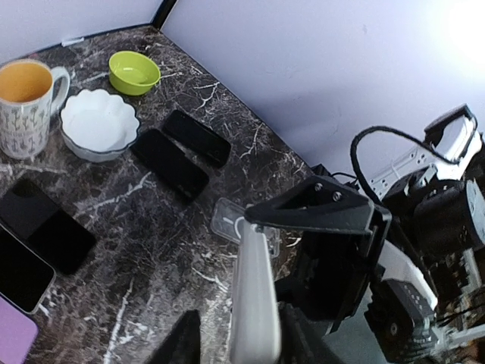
Would moving the mug rightward in the camera view bring it horizontally closer to the thin black phone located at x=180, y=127?
[A] yes [B] no
-> [A] yes
Using pixel coordinates with the origin at the top-left corner, does the mug have a smaller x value than the thin black phone?
[A] yes [B] no
-> [A] yes
